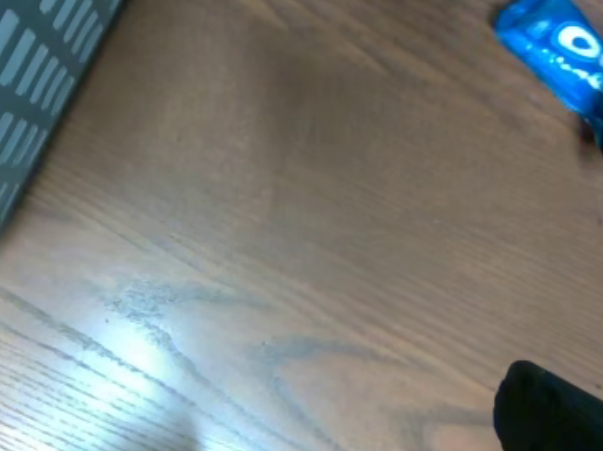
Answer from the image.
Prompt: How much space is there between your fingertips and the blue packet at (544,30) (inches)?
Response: The fingertips are 14.5 inches from the blue packet at (544,30).

